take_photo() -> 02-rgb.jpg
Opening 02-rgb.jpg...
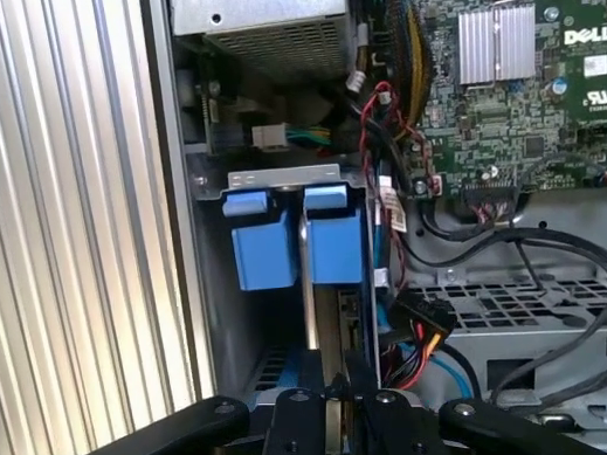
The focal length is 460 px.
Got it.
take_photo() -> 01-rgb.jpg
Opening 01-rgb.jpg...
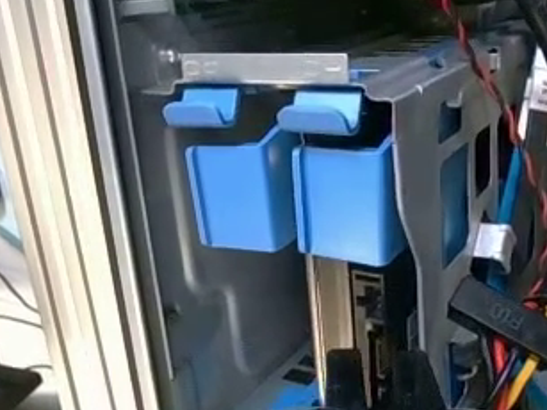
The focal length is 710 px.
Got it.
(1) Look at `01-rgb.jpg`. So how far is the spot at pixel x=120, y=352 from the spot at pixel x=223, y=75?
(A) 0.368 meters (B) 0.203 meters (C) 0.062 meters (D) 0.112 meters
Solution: (A) 0.368 meters
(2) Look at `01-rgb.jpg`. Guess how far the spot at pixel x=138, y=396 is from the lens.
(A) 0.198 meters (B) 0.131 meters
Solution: (A) 0.198 meters
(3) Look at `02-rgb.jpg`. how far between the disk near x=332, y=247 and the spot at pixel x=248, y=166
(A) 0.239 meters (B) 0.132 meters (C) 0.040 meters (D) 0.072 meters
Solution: (D) 0.072 meters
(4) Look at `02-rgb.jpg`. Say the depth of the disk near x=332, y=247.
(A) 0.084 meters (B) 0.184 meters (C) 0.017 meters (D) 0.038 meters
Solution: (B) 0.184 meters
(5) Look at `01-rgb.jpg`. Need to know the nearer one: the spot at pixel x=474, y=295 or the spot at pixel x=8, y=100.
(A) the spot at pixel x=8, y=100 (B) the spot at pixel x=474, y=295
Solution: (B) the spot at pixel x=474, y=295
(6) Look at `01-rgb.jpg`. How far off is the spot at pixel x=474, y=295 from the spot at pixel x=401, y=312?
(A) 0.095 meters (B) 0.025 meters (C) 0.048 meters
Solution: (B) 0.025 meters
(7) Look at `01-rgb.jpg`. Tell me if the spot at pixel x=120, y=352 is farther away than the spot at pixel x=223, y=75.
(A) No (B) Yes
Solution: (B) Yes
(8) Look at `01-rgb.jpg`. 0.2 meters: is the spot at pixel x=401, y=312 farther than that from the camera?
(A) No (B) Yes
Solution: (A) No
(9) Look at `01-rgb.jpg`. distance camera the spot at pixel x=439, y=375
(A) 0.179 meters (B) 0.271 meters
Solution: (A) 0.179 meters
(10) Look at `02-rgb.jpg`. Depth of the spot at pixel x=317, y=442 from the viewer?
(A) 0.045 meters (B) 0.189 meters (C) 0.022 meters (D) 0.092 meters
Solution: (D) 0.092 meters
